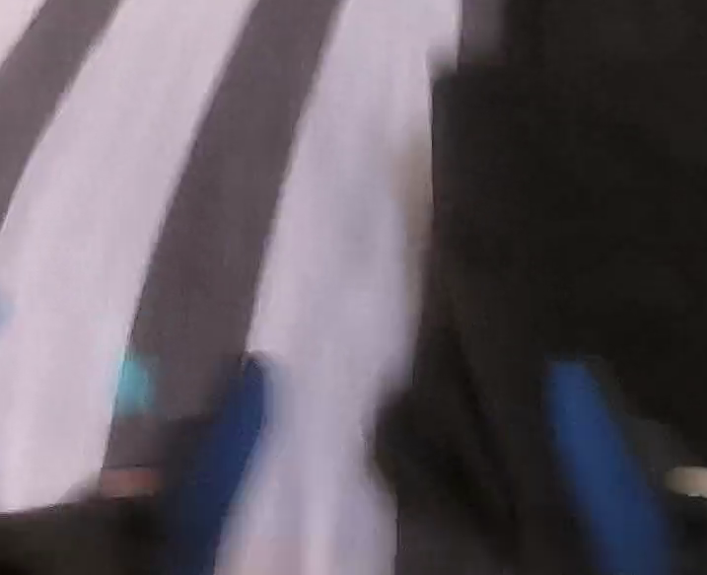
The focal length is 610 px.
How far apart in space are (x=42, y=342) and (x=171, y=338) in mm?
50

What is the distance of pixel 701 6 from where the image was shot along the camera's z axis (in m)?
0.352

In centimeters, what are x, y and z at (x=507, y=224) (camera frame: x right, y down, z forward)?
(6.6, -2.7, 25.4)

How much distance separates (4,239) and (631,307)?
0.880 feet

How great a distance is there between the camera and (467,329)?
0.772 ft

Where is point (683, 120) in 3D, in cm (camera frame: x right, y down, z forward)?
(18.7, -9.1, 29.8)

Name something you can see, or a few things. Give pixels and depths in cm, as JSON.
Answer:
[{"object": "black garment", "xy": [640, 149], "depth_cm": 28.3}]

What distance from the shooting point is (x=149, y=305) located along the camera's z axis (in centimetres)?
21.9

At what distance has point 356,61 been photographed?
0.276 m

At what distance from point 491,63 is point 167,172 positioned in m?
0.171

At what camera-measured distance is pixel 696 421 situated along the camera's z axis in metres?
0.240

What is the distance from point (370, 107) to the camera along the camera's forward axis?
26.8 centimetres

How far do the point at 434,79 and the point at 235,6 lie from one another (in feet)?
0.349

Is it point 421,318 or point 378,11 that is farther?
point 378,11

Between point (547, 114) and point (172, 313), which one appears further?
point (547, 114)

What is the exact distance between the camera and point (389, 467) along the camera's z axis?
0.218m

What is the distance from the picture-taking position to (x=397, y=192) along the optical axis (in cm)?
25.7

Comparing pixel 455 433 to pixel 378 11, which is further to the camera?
pixel 378 11
